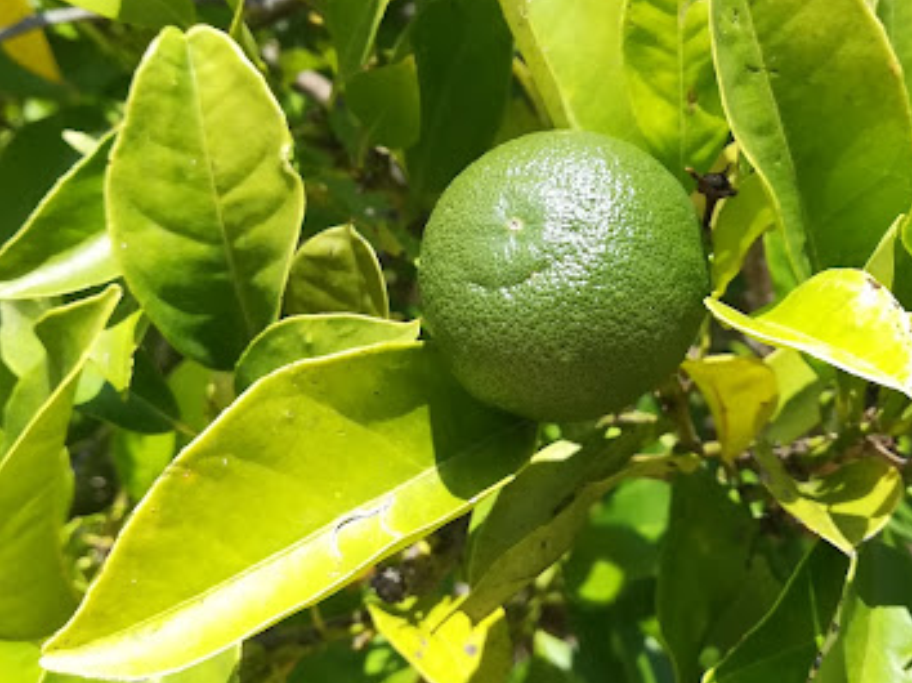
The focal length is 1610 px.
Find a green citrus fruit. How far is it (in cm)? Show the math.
Location: (562, 274)
Opposite edges: (472, 393), (653, 161)
Size in the image = sqrt((653 - 472)^2 + (393 - 161)^2) = 294 px
Actual size ≈ 4.7 cm
Distance from the camera = focal length * actual size / size in the image = 1610 * 4.7 / 294 = 25.7 cm
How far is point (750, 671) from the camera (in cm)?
28.7
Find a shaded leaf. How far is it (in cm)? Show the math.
Location: (287, 506)
Opposite edges: (45, 661), (467, 398)
Size in the image = sqrt((467 - 45)^2 + (661 - 398)^2) = 497 px
Actual size ≈ 7.6 cm
Distance from the camera = focal length * actual size / size in the image = 1610 * 7.6 / 497 = 24.6 cm
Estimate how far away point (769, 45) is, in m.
0.27
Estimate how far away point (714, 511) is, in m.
0.34
